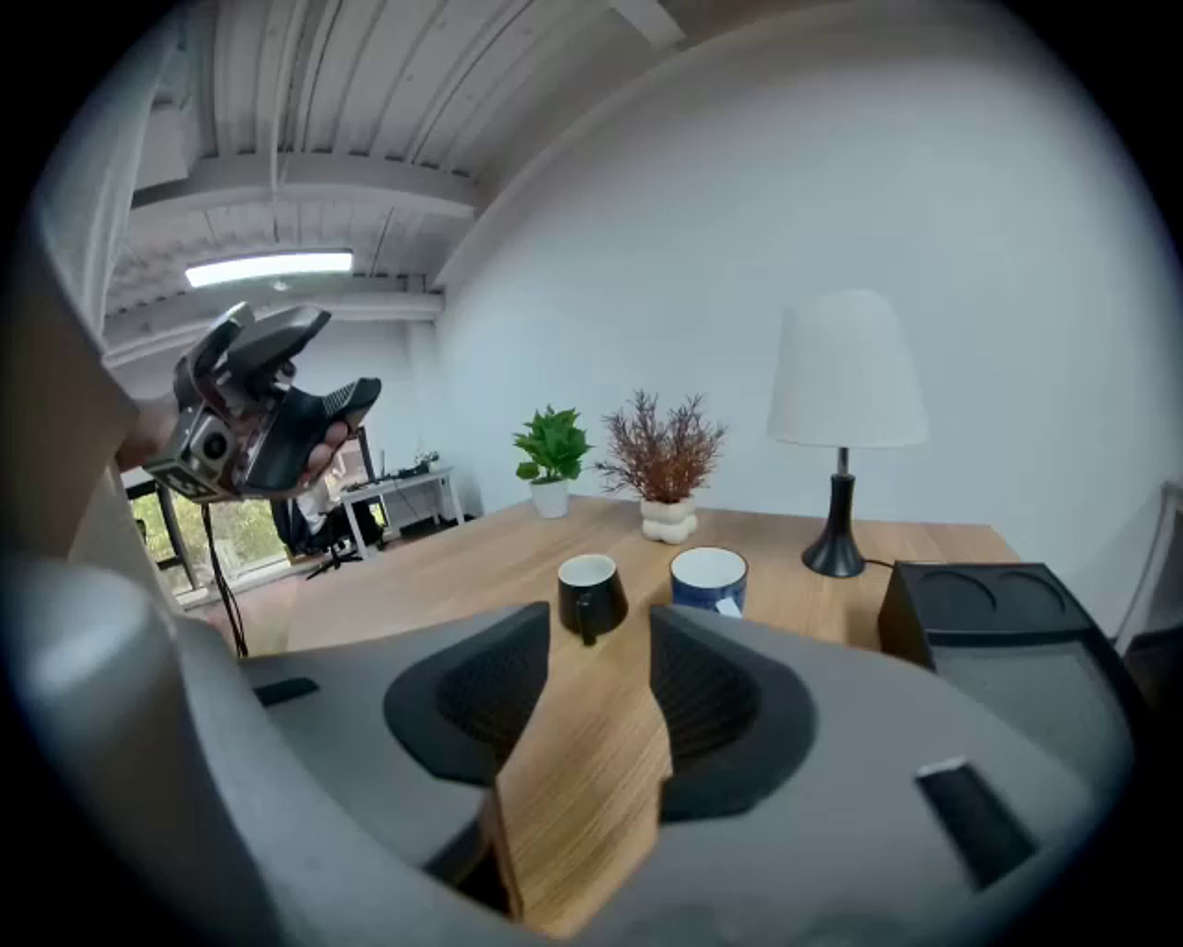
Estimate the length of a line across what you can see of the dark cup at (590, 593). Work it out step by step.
Real size ≈ 10.2 cm
Edge pixels: (585, 556), (597, 637)
Size in pixels = √((597 − 585)² + (637 − 556)²) = 82 px
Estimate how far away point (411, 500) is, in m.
3.15
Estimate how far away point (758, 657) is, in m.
0.06
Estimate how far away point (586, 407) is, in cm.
137.5
